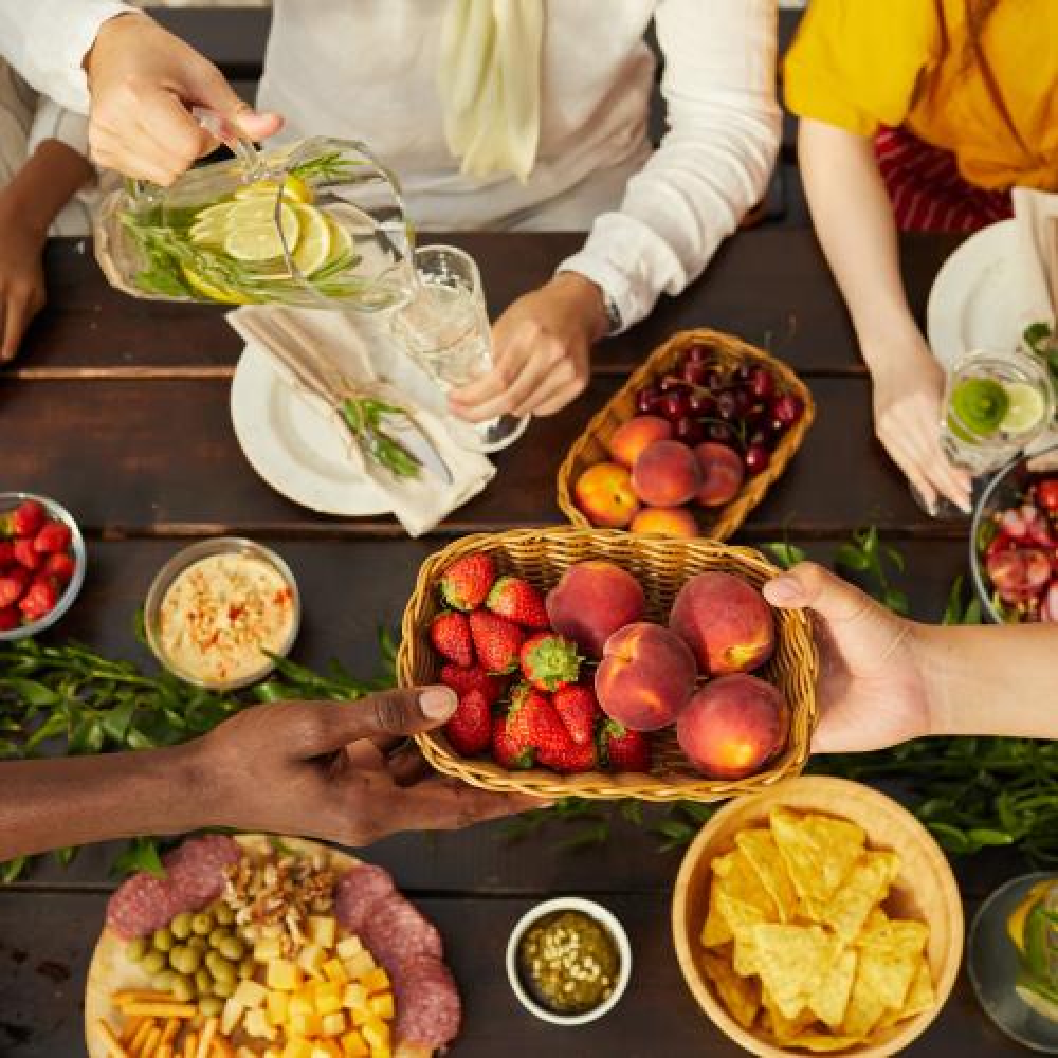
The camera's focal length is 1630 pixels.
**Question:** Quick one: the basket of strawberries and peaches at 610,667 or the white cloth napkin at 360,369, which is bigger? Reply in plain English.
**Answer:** The basket of strawberries and peaches is bigger.

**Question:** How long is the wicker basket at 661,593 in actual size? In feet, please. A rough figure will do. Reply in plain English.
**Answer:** It measures roughly 1 ft.

